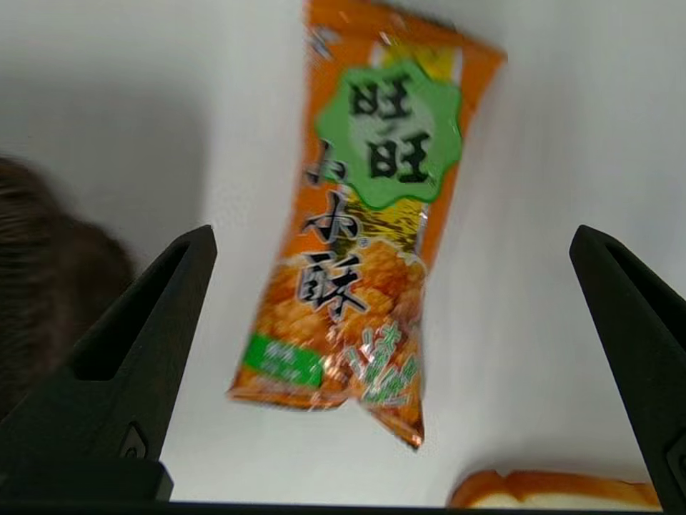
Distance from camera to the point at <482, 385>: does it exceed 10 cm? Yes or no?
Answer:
yes
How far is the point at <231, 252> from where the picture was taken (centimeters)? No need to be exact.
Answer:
33
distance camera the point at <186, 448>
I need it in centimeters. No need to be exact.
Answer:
32
